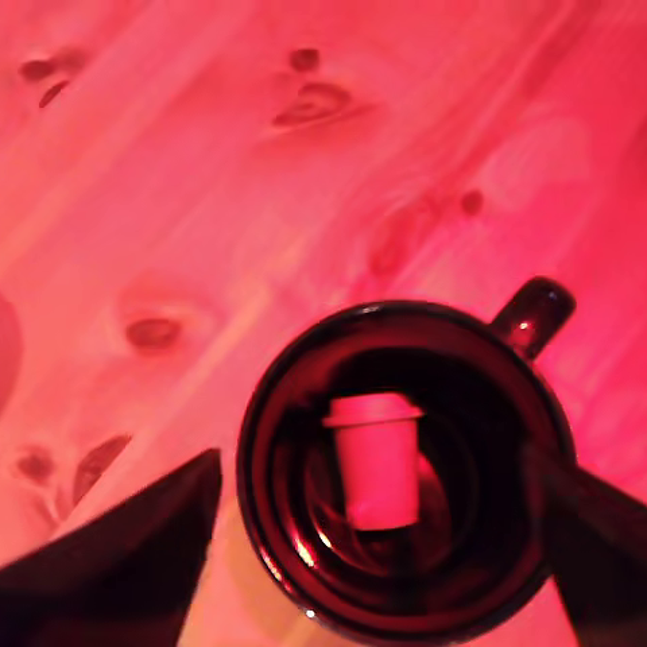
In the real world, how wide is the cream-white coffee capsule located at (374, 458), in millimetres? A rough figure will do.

26

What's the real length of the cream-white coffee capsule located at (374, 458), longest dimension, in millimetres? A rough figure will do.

41

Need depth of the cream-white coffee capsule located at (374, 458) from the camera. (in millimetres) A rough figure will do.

194

